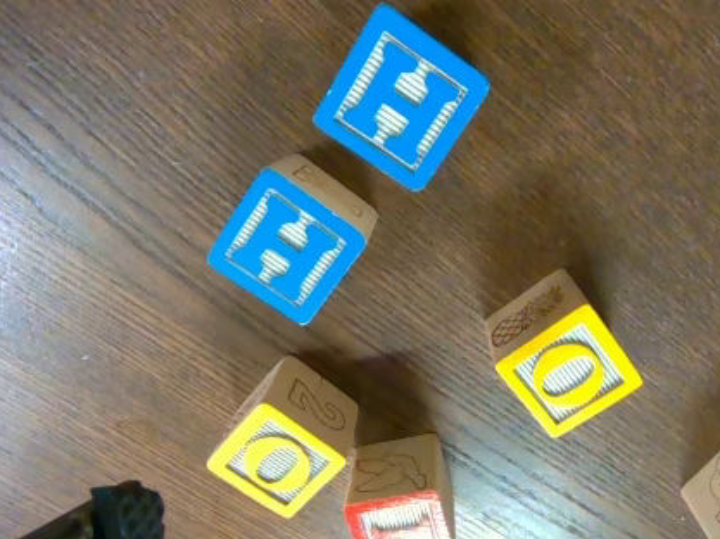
If you want to line up with the blue-edged cube at (296,232), is it a left or a right move? Return JSON.
Answer: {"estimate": "left"}
Sideways distance, fingertips to the block at (408,92) (cm)? Return JSON. Positive means right.
Answer: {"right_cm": -0.6}
how far forward along the approach axis is the block at (408,92) relative to the finger tips
Measure in cm. Return JSON.
Answer: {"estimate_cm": 6.3}
In the wrist cam view, is the blue-edged cube at (296,232) up or down from where the gripper points, and by how much (cm)? Return JSON. Count down as positive.
Answer: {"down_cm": -2.9}
how far is the block at (408,92) off the gripper line vertically in the hand cam
Measure in cm. Return JSON. Count down as positive.
Answer: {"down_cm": -6.1}
Determine if the end effector, advanced 3 cm along its pointing direction, would still be short of the blue-edged cube at (296,232). Return JSON.
Answer: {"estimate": true}
